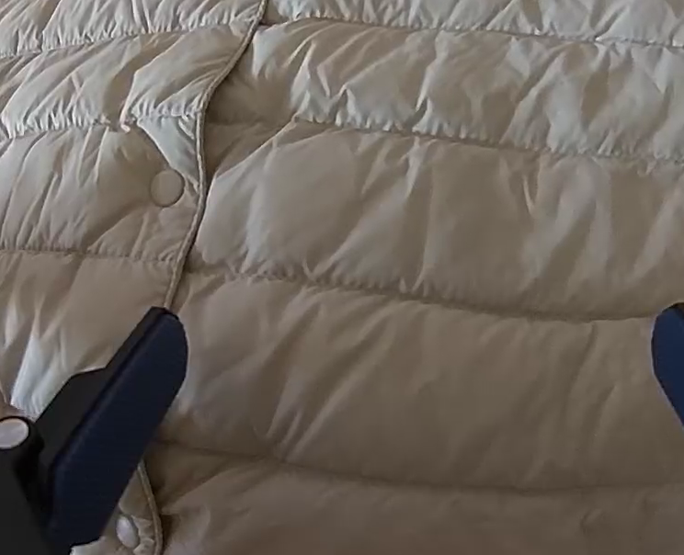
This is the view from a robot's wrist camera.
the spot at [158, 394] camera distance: 0.106 metres
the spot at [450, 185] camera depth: 0.155 metres
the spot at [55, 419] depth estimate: 0.081 metres
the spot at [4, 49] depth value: 0.195 metres
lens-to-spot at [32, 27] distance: 0.196 metres
